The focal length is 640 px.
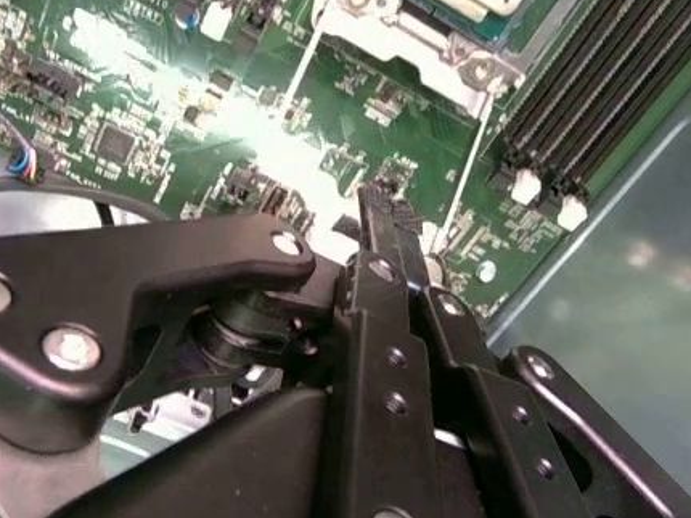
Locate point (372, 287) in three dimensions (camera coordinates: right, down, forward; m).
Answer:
(0.005, 0.005, 0.120)

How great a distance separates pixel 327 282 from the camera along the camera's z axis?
0.127m

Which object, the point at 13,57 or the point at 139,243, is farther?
the point at 13,57

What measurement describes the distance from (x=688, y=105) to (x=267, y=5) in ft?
0.472

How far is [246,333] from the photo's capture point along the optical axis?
0.114 metres

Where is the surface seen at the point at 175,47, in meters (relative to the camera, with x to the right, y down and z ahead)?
(-0.056, -0.069, 0.207)

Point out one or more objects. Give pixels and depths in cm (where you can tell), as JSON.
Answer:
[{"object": "green board", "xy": [349, 103], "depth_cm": 21.8}, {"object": "cpu cover", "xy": [421, 34], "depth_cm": 19.9}, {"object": "thin wire lever", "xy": [473, 155]}]

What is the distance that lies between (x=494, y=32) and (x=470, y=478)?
0.153m

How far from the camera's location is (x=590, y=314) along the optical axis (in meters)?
0.217

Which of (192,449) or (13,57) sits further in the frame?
(13,57)

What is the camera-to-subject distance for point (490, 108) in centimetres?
22.0

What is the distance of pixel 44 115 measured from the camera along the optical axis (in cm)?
21.8

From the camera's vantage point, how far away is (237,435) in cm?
7.7

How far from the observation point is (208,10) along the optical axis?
0.186 meters

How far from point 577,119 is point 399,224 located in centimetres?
10.0

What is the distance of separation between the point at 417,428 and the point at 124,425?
12.6 cm

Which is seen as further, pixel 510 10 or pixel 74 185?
pixel 74 185

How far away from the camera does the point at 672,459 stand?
0.164m
